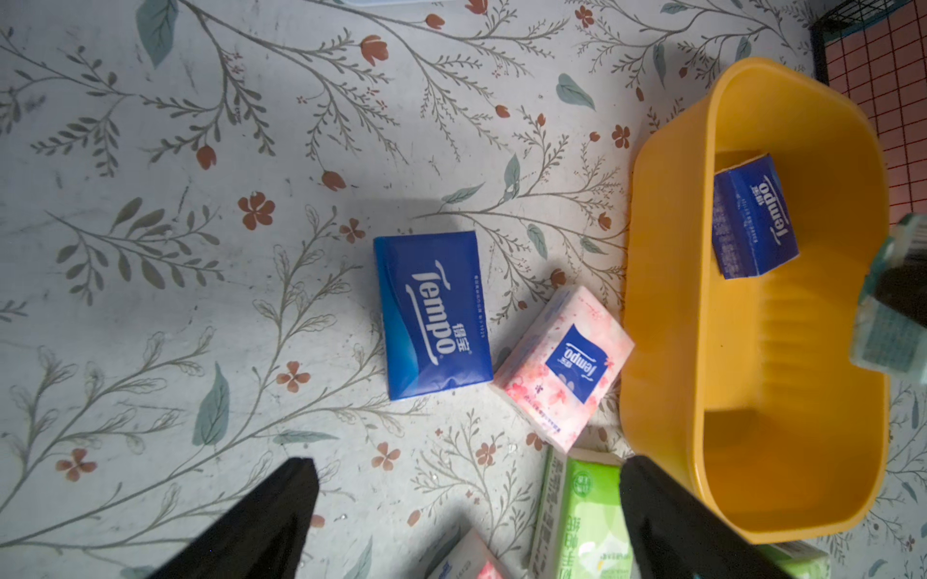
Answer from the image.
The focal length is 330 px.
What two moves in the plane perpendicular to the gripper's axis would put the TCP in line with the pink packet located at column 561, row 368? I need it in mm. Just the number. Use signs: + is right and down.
[+53, +27]
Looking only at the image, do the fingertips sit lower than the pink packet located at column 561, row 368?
yes
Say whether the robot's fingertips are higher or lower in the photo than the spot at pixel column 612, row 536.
higher
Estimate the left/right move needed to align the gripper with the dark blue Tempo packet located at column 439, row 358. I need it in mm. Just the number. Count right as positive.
-11
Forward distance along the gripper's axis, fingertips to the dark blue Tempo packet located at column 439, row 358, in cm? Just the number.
6.4
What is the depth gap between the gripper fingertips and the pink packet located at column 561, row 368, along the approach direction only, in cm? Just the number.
7.6
